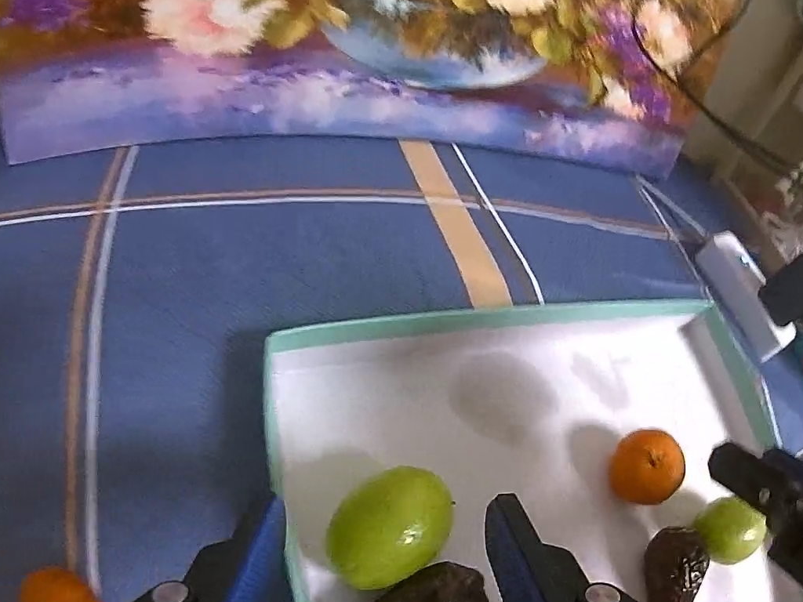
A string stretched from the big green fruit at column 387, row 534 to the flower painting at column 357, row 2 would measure 30.2 centimeters.
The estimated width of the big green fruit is 5.1 centimeters.
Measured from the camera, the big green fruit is 15.8 centimeters away.
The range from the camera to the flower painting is 23.9 centimeters.
